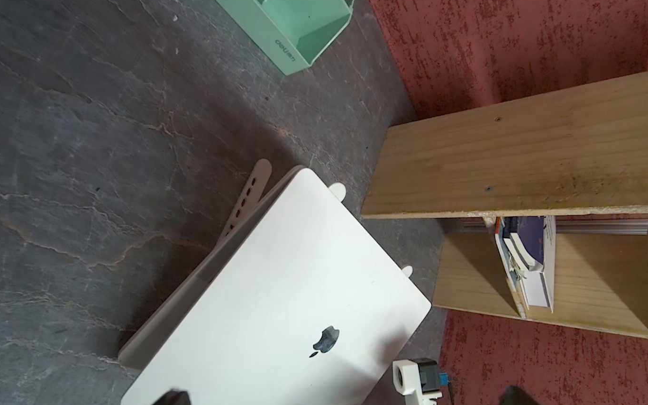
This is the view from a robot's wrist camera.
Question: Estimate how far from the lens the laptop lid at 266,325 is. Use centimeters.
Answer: 28.5 centimeters

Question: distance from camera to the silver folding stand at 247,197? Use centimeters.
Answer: 37.5 centimeters

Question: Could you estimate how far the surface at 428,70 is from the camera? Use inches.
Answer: 27.7 inches

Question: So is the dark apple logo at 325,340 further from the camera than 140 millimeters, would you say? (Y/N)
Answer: Y

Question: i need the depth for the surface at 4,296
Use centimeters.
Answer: 22.7 centimeters

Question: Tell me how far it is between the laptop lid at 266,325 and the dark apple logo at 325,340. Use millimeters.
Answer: 83 millimeters

